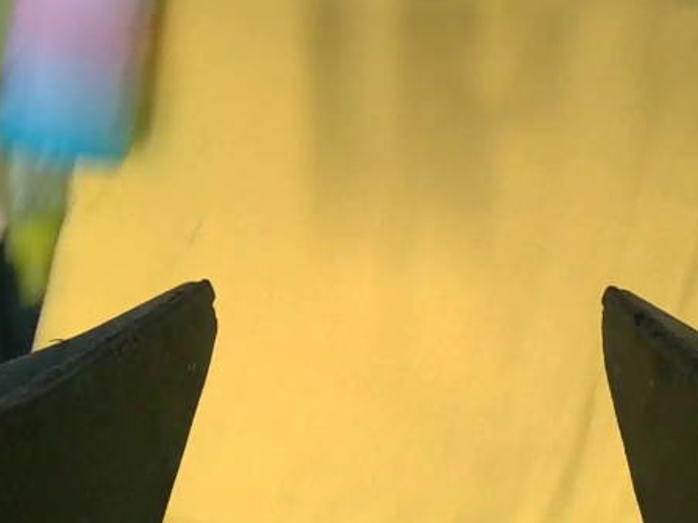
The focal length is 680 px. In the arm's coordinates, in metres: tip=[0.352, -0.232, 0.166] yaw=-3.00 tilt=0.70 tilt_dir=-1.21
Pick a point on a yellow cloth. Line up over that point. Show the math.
Yellow cloth: pixel (450, 147)
Spot straight below the gripper: (466, 212)
Offset right in the image ≈ -0.007 m
Offset up in the image ≈ 0.022 m
Image right, in the arm's axes = (cos(yaw), sin(yaw)) = (cos(-3.00), sin(-3.00)) = (-0.990, -0.141)
Image up, in the arm's axes = (-sin(yaw), cos(yaw)) = (0.141, -0.990)
Move = offset right × image right + offset up × image up = -0.007 × (-0.990, -0.141) + 0.022 × (0.141, -0.990) = (0.010, -0.021) m
Goal = tip + move = (0.352, -0.232) + (0.010, -0.021) = (0.362, -0.253) m
Distance to move = √(0.010² + (-0.021)²) = 0.023 m
Lined up to begin with (within 0.02 m)? 0.023 ≥ 0.02, so no
